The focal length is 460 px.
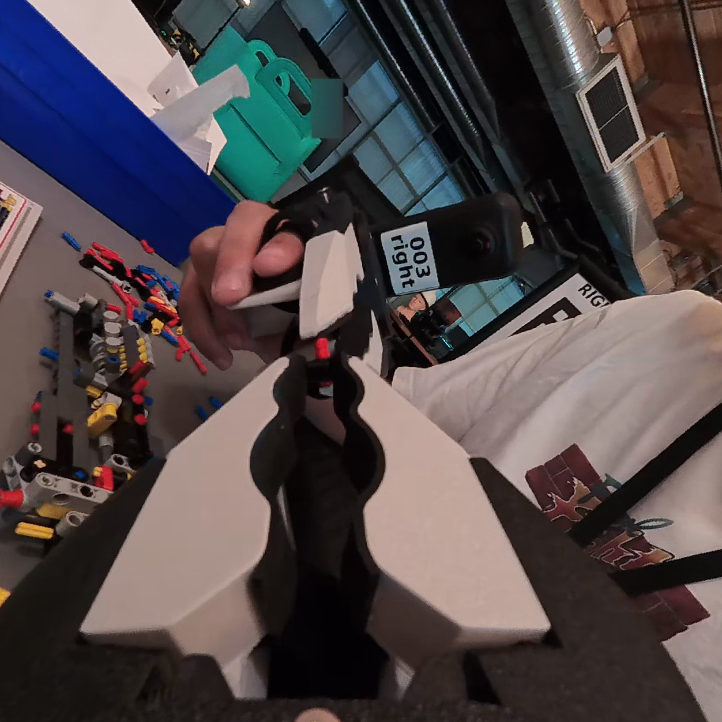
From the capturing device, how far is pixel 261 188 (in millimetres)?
1382

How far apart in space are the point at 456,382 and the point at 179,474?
1.409 feet

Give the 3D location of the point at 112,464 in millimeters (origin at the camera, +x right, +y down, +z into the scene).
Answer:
(-113, 47, 197)

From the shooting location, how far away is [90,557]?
0.222 feet

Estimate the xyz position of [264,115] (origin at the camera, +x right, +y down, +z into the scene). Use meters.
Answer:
(-0.259, -0.630, 1.291)

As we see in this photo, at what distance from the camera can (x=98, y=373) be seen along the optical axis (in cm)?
25.4

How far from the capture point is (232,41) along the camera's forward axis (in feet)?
4.179

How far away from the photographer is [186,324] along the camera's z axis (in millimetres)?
261

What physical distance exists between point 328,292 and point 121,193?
39.2 cm

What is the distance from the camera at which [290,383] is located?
4.72 inches

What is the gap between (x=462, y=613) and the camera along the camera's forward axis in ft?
0.208

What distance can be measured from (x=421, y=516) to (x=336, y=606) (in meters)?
0.242

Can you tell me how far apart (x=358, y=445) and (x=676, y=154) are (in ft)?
18.833

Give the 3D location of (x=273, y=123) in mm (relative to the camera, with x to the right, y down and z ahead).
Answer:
(-238, -618, 1306)

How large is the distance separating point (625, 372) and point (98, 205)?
0.502 m

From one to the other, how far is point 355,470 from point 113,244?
1.401 feet

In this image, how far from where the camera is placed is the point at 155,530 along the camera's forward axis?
0.242ft

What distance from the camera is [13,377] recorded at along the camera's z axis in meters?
0.227
